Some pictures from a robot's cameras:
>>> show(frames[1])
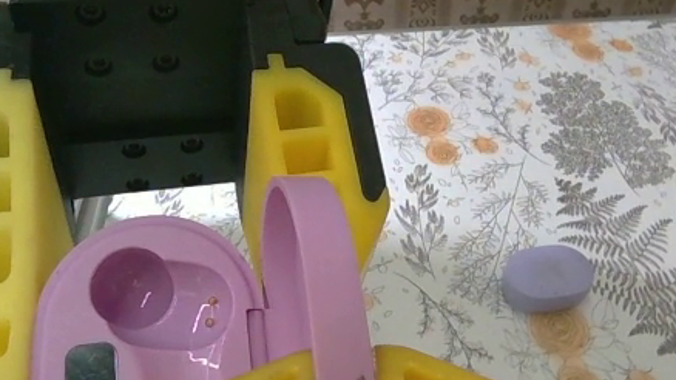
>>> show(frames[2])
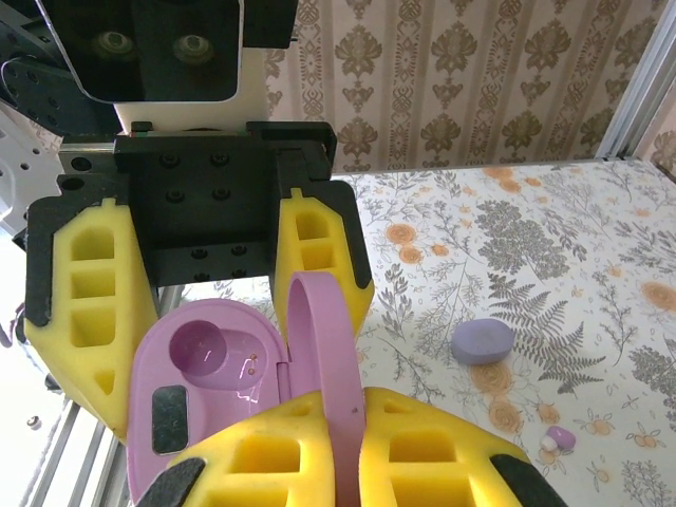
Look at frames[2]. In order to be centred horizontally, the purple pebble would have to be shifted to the left.
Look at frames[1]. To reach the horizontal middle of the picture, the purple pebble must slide left.
